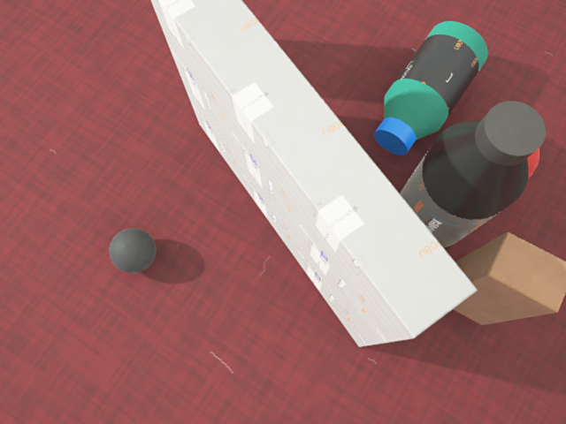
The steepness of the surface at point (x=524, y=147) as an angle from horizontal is 0°.
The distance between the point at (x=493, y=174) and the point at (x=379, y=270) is 97 mm.
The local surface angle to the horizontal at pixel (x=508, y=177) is 63°.
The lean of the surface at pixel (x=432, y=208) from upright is 0°.
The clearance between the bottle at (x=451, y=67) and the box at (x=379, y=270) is 72 mm.
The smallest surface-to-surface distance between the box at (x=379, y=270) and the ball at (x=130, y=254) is 84 mm.
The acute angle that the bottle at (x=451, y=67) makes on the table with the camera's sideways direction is 55°.
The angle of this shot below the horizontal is 73°.
